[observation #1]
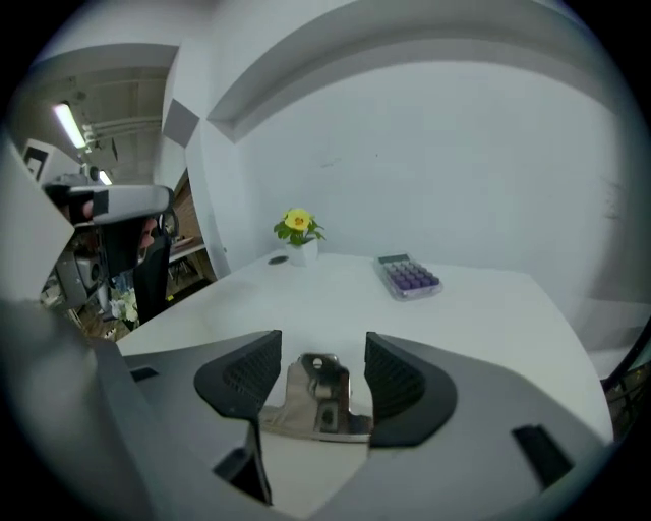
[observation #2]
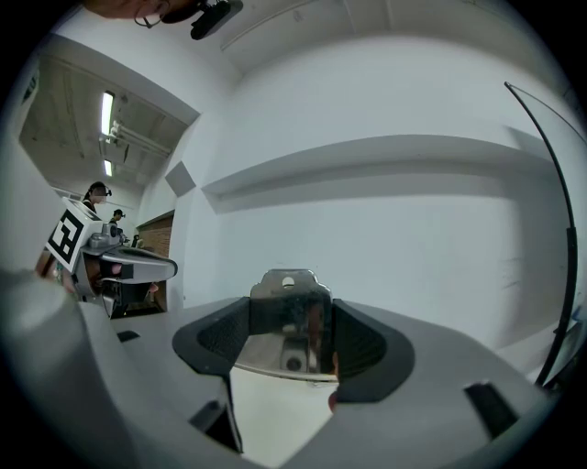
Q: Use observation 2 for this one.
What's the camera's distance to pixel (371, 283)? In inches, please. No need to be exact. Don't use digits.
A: Eighteen inches
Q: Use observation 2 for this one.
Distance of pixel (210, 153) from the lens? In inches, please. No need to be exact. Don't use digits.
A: Thirty-three inches
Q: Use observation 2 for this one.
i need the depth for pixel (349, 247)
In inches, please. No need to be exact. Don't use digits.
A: Twenty inches
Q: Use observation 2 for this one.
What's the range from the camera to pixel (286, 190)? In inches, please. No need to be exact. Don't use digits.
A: Twenty-seven inches
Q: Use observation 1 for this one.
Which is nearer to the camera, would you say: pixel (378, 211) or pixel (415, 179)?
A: Pixel (415, 179)
